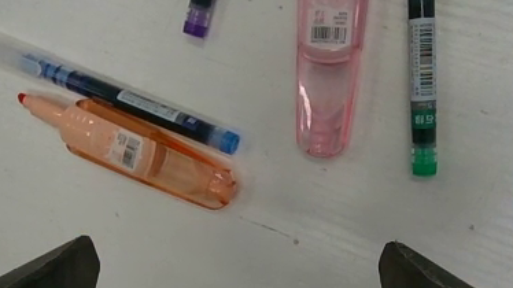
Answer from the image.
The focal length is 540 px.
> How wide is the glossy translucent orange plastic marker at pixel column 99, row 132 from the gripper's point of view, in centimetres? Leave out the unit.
2.5
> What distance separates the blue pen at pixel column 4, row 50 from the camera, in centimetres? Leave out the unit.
26.3
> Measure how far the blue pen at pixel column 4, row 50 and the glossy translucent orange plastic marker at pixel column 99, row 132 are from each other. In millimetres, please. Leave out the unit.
72
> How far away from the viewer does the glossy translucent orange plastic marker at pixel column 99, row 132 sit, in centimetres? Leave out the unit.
24.2
